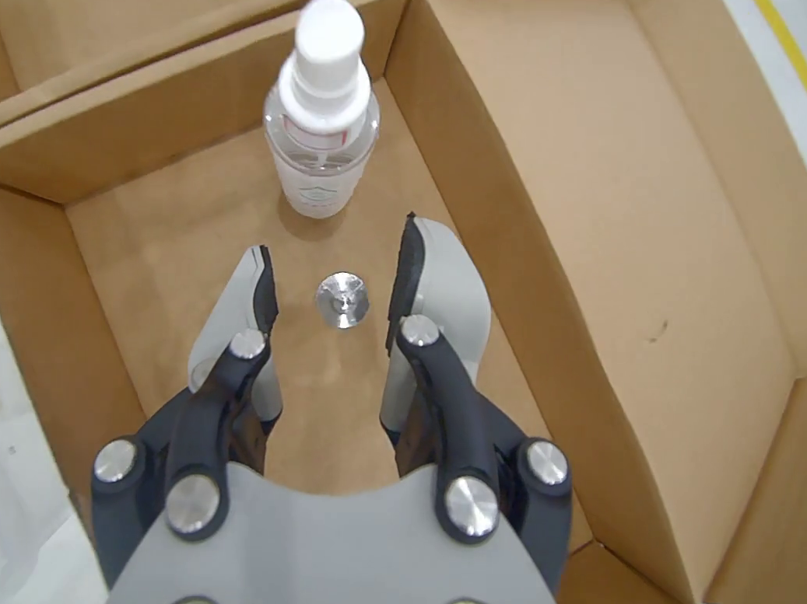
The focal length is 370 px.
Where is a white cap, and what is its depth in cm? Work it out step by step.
Location: (325, 85)
Edge pixels: (308, 132), (352, 5)
Span in the image = sqrt((352 - 308)^2 + (132 - 5)^2) = 134 px
Actual span: about 3.4 cm
Distance from the camera = focal length * actual span / span in the image = 370 * 3.4 / 134 = 9.4 cm
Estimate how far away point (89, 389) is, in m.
0.166
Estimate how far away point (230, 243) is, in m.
0.212
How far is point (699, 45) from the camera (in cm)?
24.6
